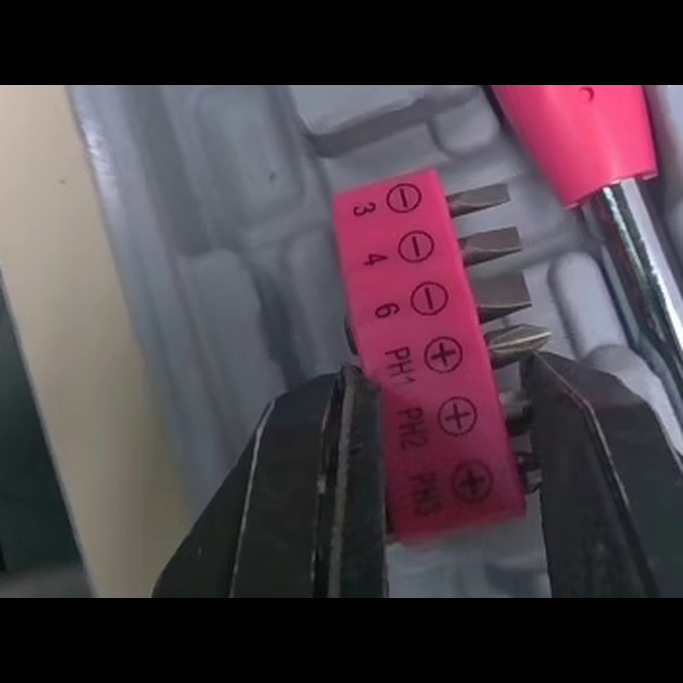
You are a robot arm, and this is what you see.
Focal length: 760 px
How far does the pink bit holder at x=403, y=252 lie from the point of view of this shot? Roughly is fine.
It's about 10 cm away.
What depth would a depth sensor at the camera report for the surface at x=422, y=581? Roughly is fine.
Roughly 12 cm.
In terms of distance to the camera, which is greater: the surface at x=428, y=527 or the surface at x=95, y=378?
The surface at x=95, y=378, I'd say.
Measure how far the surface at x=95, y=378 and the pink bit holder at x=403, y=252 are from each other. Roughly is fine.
Roughly 6 cm in a straight line.
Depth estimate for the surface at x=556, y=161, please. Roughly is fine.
The surface at x=556, y=161 sits about 11 cm away.
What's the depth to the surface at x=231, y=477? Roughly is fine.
About 7 cm.
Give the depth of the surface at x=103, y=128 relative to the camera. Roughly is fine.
It's 12 cm away.
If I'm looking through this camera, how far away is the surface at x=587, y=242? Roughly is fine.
12 cm or so.
